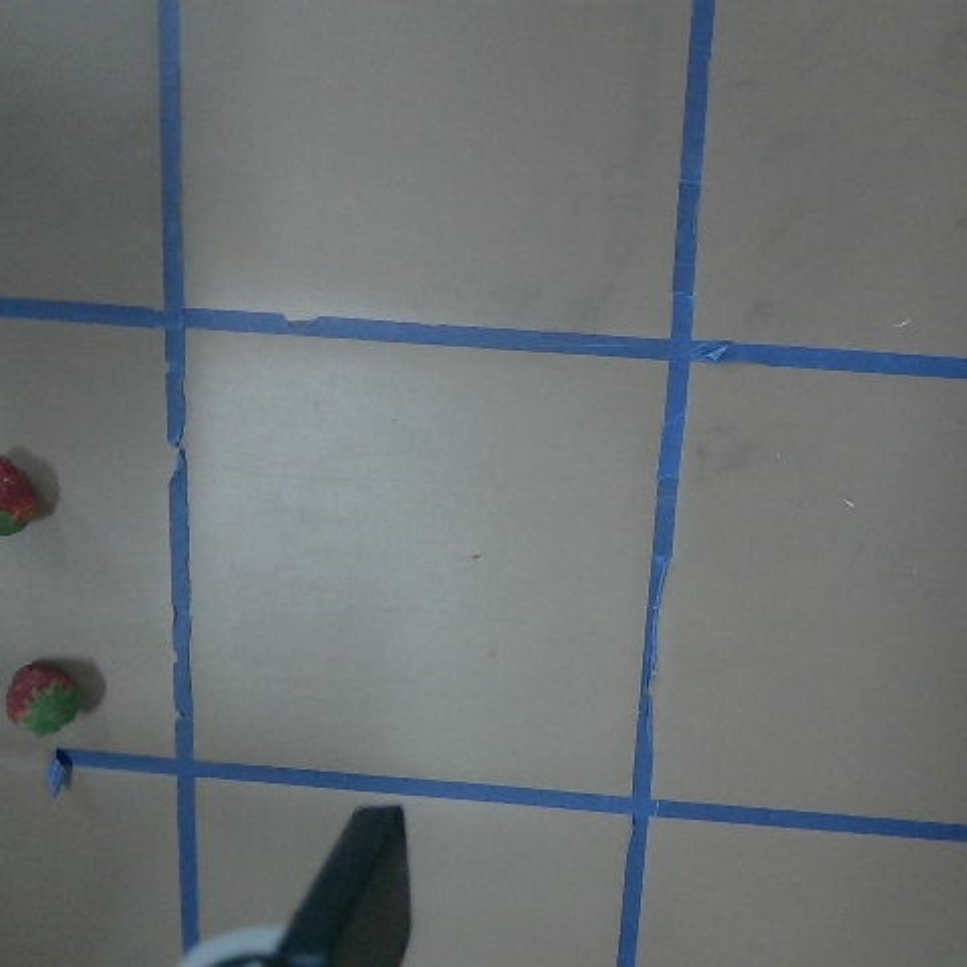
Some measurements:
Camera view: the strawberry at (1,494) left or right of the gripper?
My answer: left.
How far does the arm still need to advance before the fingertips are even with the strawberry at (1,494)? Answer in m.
Still 0.29 meters.
